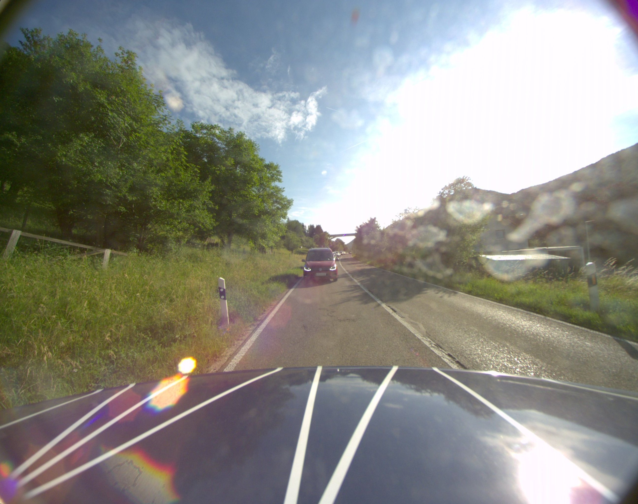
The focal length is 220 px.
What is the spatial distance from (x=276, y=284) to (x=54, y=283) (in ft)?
22.1

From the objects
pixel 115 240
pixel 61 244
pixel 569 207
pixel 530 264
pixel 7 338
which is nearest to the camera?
pixel 7 338

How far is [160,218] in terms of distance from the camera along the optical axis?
31.2ft

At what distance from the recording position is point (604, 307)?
4758 mm

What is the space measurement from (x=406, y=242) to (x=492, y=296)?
12996 mm

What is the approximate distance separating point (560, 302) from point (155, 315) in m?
9.11

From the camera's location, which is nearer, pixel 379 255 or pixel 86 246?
pixel 86 246

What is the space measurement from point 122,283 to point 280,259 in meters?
19.2

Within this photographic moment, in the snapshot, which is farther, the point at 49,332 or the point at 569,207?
the point at 569,207

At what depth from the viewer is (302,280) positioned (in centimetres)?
1336

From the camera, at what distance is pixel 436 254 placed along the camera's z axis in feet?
48.0

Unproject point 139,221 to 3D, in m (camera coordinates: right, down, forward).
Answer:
(-7.26, -1.33, 9.00)

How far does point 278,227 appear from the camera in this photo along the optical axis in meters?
21.3

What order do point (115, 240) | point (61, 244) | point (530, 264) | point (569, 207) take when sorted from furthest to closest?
point (569, 207), point (530, 264), point (115, 240), point (61, 244)

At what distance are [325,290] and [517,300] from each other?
6.23 metres

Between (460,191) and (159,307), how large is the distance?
23160 millimetres

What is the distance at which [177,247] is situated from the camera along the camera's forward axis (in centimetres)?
1119

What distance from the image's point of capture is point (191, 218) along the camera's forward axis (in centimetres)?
872

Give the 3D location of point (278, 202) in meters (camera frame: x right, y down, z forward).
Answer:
(-4.03, -4.94, 21.47)

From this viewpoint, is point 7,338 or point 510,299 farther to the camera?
point 510,299

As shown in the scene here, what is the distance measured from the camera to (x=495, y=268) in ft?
35.2

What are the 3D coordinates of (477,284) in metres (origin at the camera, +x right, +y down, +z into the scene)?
(5.71, 1.10, 8.14)

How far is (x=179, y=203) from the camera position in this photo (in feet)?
32.2
